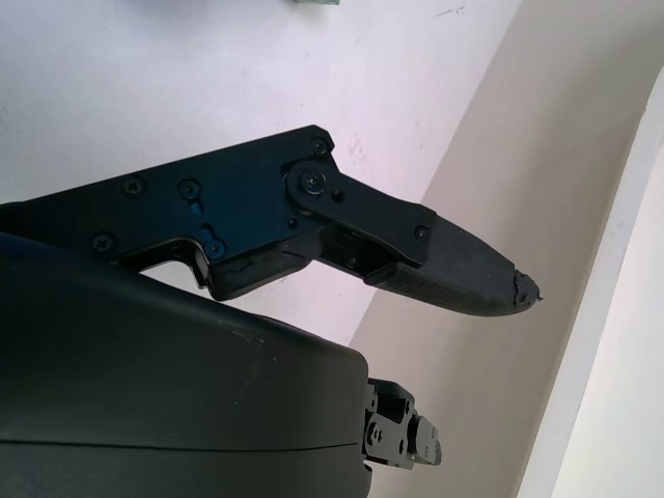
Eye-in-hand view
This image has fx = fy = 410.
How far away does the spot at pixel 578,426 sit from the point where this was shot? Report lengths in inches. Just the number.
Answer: 14.1
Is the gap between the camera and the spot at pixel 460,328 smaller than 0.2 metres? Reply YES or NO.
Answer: NO.
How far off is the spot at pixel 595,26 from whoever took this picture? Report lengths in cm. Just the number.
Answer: 51.8
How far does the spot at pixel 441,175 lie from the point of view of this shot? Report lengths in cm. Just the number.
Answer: 49.7
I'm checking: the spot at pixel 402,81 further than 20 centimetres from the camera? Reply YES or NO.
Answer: YES.
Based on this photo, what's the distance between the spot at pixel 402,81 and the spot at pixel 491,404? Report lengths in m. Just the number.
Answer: 0.330
